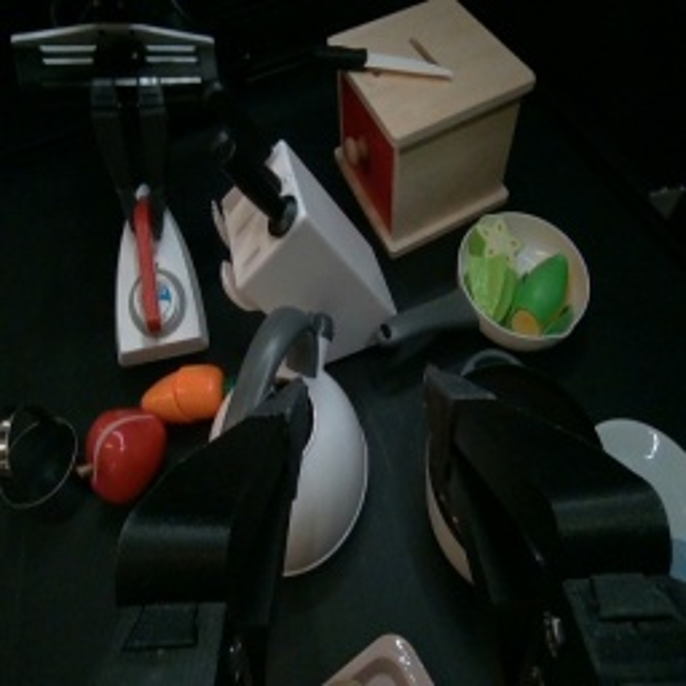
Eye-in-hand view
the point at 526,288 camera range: 40.4 cm
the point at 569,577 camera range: 7.1 cm
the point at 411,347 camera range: 42.2 cm
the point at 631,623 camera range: 6.7 cm
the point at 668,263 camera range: 45.5 cm
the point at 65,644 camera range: 31.2 cm
